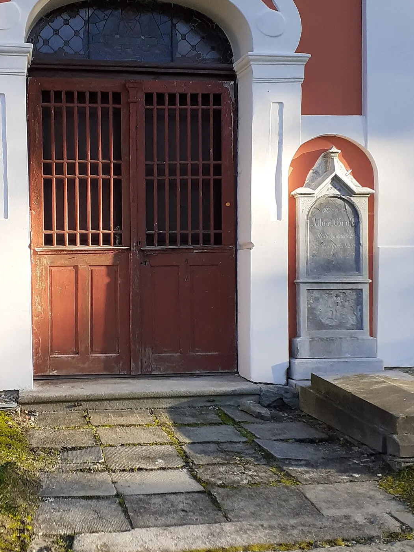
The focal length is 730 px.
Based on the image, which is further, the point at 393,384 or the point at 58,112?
the point at 58,112

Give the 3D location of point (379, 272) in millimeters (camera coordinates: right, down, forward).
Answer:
(1441, -24, 6380)

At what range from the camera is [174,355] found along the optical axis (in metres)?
6.35

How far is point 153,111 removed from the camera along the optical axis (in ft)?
20.6

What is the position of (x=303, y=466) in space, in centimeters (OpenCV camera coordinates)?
(55, 110, 431)

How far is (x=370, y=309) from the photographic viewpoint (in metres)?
6.40

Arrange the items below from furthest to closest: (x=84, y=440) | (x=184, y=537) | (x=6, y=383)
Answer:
(x=6, y=383)
(x=84, y=440)
(x=184, y=537)

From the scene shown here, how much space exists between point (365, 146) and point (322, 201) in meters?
0.62

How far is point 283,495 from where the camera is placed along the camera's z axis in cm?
381

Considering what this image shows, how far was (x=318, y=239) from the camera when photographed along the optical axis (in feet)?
20.5

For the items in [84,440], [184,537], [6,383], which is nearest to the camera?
[184,537]

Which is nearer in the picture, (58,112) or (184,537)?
(184,537)

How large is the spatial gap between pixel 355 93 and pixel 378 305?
5.94 feet

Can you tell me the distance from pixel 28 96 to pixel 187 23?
156 cm

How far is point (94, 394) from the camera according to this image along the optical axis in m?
5.60

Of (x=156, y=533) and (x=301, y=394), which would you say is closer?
(x=156, y=533)

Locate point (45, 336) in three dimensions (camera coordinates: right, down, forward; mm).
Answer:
(-1360, 515, 6078)

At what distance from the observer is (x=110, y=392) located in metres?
5.66

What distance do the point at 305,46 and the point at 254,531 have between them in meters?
4.32

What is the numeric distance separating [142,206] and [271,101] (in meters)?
1.37

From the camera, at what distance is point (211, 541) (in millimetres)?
3198

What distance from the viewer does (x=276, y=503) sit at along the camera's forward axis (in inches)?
145

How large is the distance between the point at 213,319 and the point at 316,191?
1389mm
